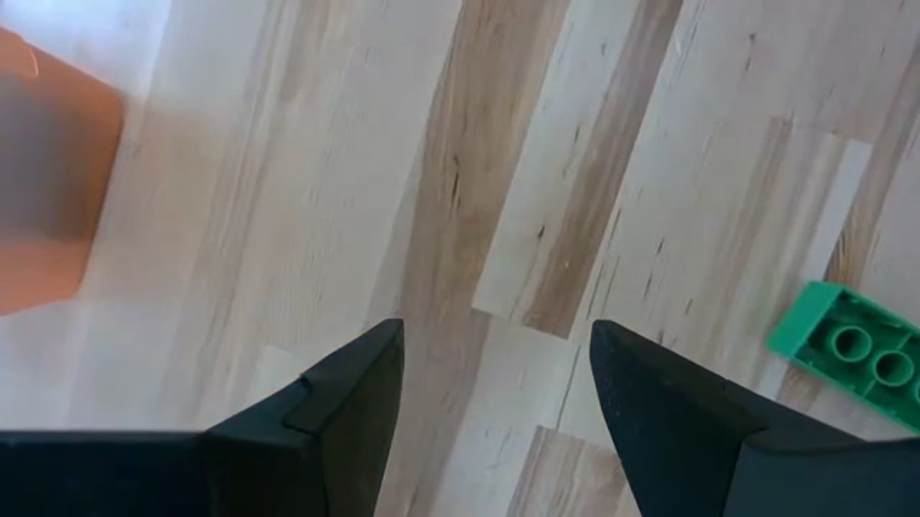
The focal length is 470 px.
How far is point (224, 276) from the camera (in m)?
0.220
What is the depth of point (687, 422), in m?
0.072
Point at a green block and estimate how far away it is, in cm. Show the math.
Pixel: (838, 335)
Edge pixels: (842, 388), (886, 310)
Apparent size = √((886 - 842)² + (388 - 310)²) = 90 px
Real size ≈ 3.2 cm
Depth = focal length · real size / apparent size = 470 · 3.2 / 90 = 16.7 cm
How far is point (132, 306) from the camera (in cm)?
22.7
